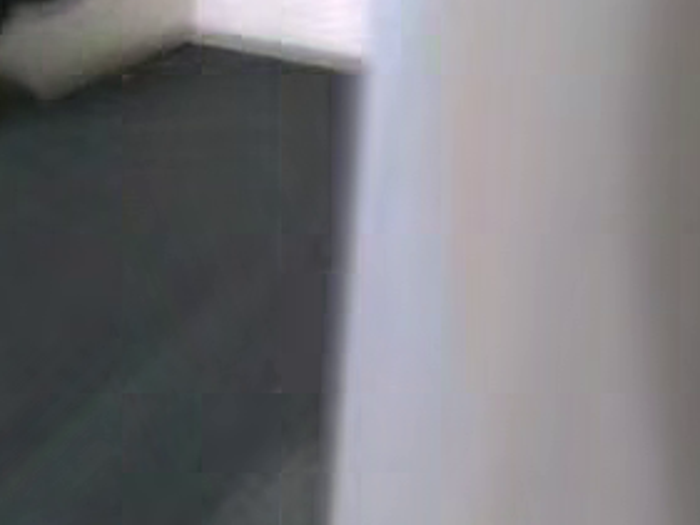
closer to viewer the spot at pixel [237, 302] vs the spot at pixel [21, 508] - the spot at pixel [21, 508]
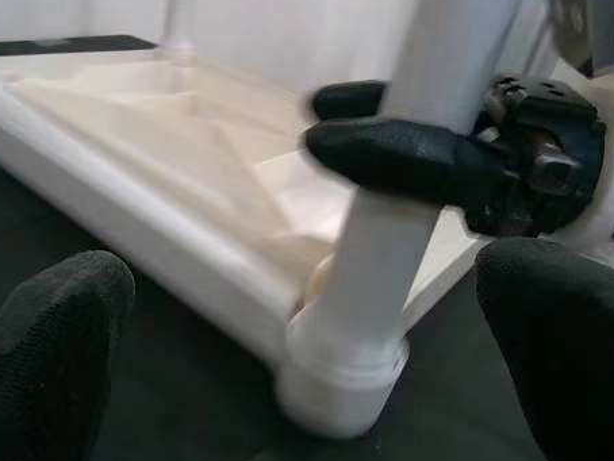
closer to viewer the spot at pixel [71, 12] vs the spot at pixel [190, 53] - the spot at pixel [190, 53]
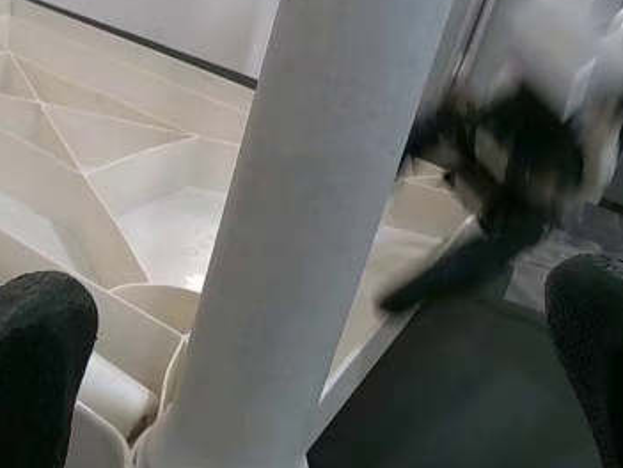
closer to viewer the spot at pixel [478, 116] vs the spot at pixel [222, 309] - the spot at pixel [222, 309]
